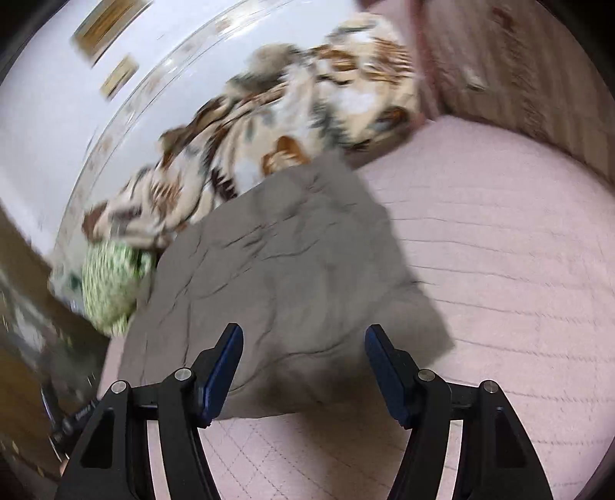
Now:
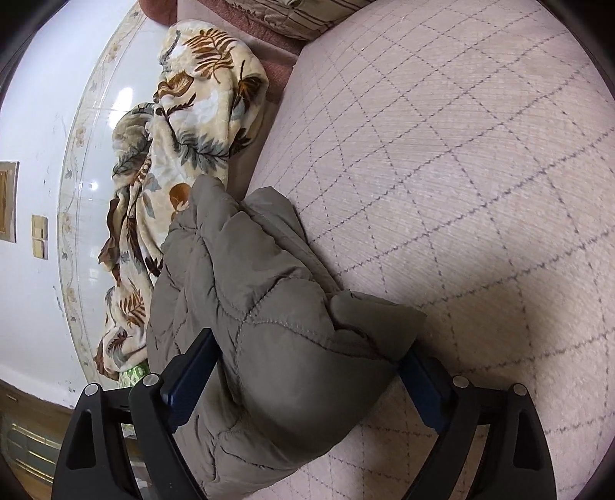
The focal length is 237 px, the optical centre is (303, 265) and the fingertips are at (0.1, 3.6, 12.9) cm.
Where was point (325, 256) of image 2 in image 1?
[413, 270]
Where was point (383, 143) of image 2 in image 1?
[476, 244]
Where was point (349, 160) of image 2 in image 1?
[449, 236]
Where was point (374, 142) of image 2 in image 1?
[470, 239]
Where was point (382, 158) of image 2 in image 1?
[470, 252]
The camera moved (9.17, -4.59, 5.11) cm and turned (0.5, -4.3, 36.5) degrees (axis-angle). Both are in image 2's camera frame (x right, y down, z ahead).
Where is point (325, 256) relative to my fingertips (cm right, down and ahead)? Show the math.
Same point in image 1: (413, 270)
Lens distortion: too large to triangulate
Depth by eye ~ 17.2 cm
Right of the camera = (x - centre x) * depth / focal length = (325 - 303) * 17.2 / 237 = 1.6 cm
Down from the camera = (y - centre y) * depth / focal length = (256 - 265) * 17.2 / 237 = -0.7 cm
From the fingertips = (right, down, depth) - fingertips = (1.6, -0.7, 17.2) - (0.1, 3.6, 12.9) = (1.5, -4.3, 4.3) cm
Between the fingers? no
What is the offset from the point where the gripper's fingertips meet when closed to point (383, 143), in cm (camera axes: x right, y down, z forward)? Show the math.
Same point in image 1: (476, 244)
Lens distortion: too large to triangulate
Depth by eye ~ 13.5 cm
Right of the camera ~ 5.3 cm
Down from the camera ~ -8.1 cm
From the fingertips = (right, down, depth) - fingertips = (5.3, -8.1, 13.5) - (0.1, 3.6, 12.9) = (5.2, -11.7, 0.6) cm
Between the fingers? no
